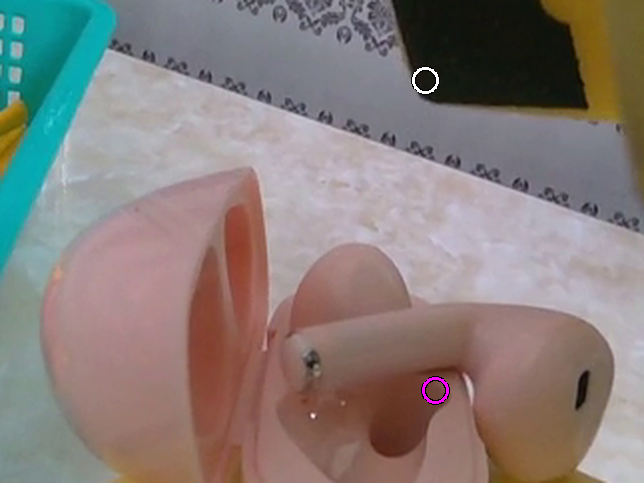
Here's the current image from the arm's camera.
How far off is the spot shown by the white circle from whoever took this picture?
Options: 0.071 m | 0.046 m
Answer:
0.071 m
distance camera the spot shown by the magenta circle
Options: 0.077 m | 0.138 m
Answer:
0.077 m
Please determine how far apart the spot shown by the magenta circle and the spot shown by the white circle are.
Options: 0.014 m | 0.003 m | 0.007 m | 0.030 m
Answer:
0.030 m
